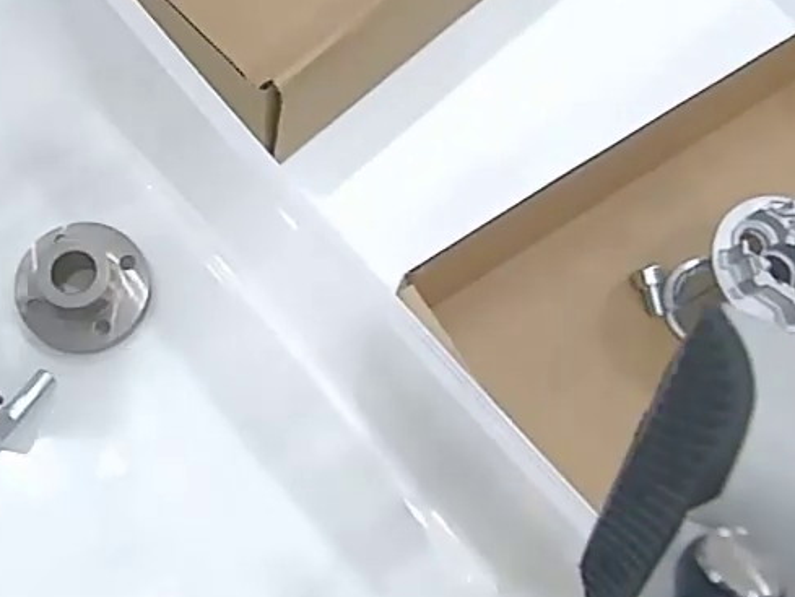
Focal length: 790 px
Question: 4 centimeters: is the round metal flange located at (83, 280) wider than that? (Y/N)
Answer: Y

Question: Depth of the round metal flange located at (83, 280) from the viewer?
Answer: 13 inches

